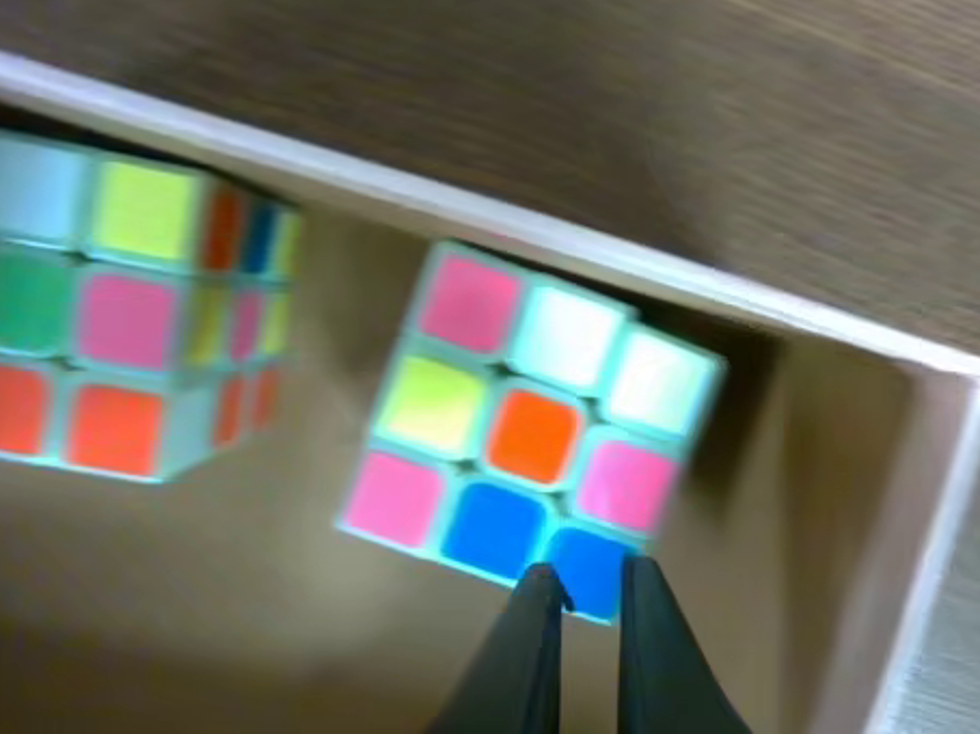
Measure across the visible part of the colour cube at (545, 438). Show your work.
Physical span: about 5.7 cm
Edges: (385, 381), (674, 484)
Span in pixels = sqrt((674 - 385)^2 + (484 - 381)^2) = 307 px
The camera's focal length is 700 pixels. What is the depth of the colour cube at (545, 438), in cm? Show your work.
Depth = focal length * physical span / span in pixels = 700 * 5.7 / 307 = 13.0 cm
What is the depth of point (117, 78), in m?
0.173
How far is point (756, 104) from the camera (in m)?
0.186
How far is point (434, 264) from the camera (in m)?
0.126
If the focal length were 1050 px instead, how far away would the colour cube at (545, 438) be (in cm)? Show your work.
Depth = focal length * physical span / span in pixels = 1050 * 5.7 / 307 = 19.5 cm
